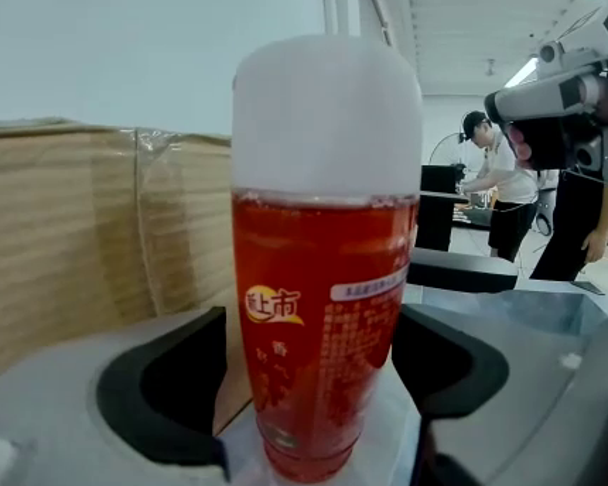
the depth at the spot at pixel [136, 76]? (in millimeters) 75 millimeters
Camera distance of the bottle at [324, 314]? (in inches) 2.3 inches
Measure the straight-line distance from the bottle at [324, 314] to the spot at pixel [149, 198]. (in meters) 0.087 meters
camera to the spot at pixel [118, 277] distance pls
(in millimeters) 76 millimeters
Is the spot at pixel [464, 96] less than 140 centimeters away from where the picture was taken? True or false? false
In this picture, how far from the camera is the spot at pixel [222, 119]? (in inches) 5.3 inches
